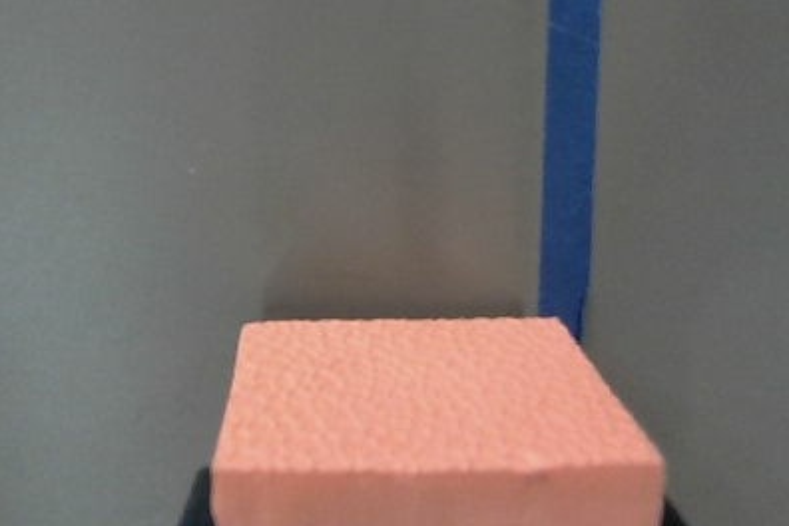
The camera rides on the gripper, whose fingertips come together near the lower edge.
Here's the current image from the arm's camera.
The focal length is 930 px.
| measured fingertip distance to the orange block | 5 cm |
